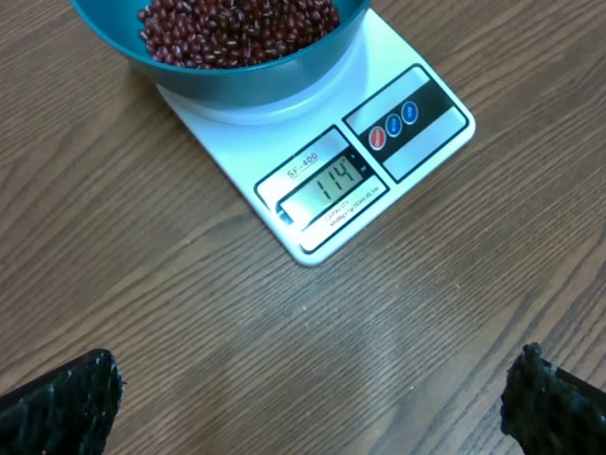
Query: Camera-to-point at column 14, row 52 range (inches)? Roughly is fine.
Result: 12 inches
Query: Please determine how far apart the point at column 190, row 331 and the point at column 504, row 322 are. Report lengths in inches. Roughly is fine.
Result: 8 inches
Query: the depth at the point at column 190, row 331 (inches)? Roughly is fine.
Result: 10 inches
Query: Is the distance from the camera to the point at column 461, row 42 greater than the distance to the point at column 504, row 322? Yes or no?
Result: yes
